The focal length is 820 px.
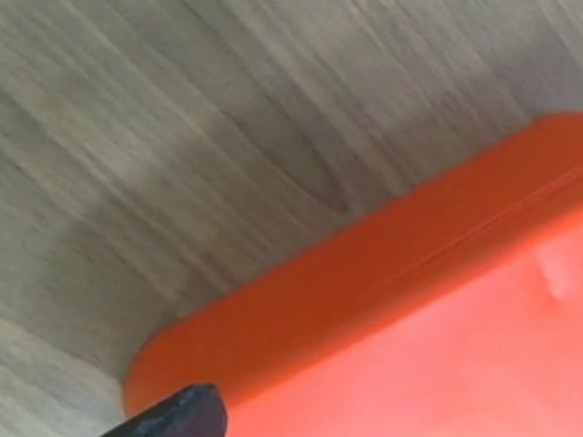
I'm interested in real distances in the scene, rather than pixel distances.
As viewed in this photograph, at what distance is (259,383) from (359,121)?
9.8 cm

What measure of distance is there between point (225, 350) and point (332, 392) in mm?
31

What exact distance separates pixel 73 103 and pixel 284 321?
0.076 m

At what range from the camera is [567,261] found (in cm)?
18.6

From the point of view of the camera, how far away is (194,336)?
0.709ft

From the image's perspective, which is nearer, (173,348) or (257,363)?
(257,363)

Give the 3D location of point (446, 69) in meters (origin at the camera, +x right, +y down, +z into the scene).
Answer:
(0.048, -0.046, 0.252)

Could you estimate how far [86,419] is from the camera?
0.227 metres

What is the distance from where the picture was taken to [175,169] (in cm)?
22.8

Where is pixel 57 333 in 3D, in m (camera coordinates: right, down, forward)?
(-0.060, 0.031, 0.222)

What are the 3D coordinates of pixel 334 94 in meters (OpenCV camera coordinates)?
(0.013, -0.035, 0.241)

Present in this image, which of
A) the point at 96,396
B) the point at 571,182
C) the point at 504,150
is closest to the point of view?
the point at 571,182

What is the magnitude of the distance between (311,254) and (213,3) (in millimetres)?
72

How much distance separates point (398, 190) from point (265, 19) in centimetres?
6.3

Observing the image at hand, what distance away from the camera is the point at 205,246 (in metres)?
0.233

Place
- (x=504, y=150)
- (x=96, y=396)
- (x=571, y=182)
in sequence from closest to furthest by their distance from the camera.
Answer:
(x=571, y=182) < (x=96, y=396) < (x=504, y=150)

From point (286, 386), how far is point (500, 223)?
0.066m

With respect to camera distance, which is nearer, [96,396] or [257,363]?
[257,363]

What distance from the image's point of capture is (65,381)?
0.224 m

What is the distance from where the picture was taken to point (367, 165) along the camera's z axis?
247 millimetres

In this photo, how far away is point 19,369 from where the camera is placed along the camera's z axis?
0.721 ft

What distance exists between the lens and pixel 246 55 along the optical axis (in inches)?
9.07

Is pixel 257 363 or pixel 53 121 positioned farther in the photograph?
pixel 53 121
